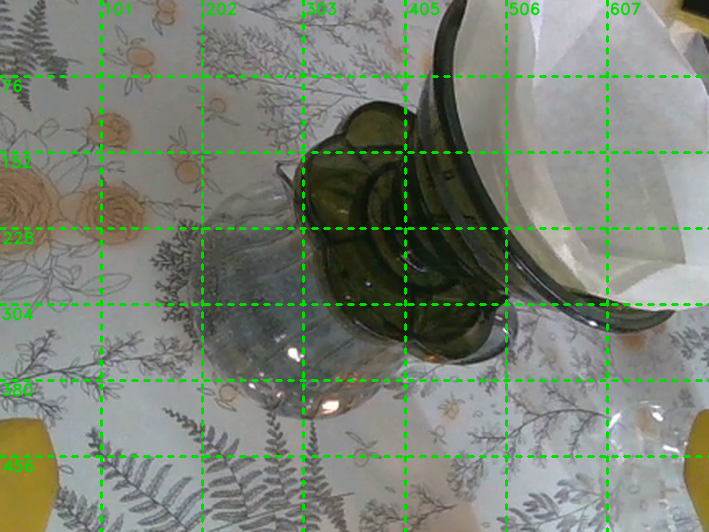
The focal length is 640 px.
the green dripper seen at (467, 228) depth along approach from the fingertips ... 7 cm
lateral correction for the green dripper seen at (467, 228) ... right
